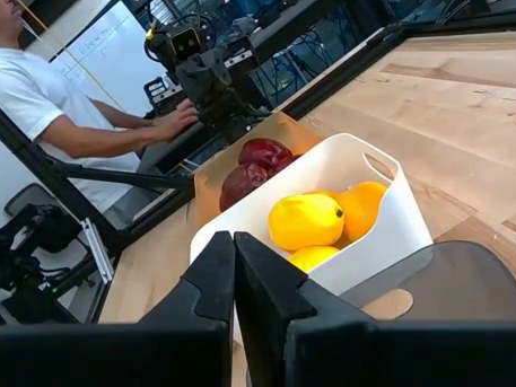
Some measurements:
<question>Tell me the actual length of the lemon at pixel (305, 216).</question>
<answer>0.062 metres</answer>
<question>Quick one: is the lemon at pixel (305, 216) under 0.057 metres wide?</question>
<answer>yep</answer>
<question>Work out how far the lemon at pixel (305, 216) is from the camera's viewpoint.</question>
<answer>0.300 metres</answer>
